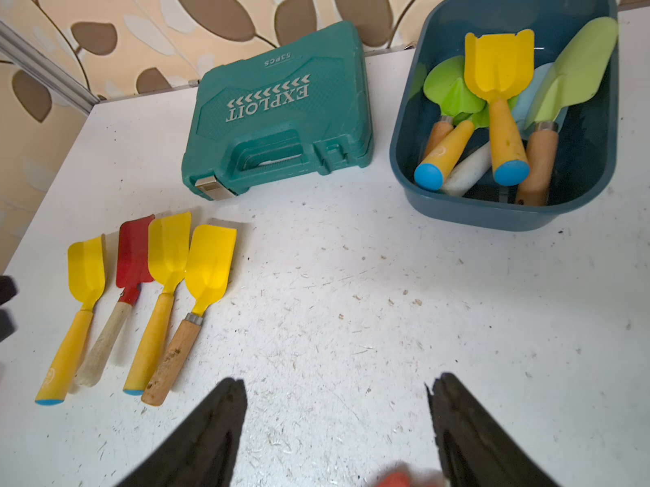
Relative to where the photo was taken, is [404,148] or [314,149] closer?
[404,148]

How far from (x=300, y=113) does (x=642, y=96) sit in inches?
13.59

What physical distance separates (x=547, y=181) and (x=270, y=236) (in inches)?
11.20

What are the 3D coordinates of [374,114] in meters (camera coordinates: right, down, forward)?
(0.066, -0.158, 0.353)

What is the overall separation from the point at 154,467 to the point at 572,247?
0.31 meters

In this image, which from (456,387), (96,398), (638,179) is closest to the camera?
(456,387)

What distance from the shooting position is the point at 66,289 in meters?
0.43

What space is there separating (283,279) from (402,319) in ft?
0.45

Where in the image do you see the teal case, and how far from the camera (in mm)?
[277, 126], 322 mm

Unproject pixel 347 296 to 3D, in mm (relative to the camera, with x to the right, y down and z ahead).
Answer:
(24, 50, 285)

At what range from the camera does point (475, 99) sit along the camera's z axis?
0.29m

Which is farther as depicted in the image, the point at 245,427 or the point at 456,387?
the point at 245,427

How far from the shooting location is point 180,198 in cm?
41.5

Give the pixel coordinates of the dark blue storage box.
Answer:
[484,214]

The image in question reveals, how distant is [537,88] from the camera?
0.28 m

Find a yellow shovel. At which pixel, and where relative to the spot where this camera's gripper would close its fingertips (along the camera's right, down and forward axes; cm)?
[499, 72], offset (18.1, -21.7, 18.3)

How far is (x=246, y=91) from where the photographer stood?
1.185 feet

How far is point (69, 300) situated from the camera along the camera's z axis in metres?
0.42

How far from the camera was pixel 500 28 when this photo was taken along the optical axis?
0.945 ft

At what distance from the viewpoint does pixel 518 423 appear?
0.688 feet
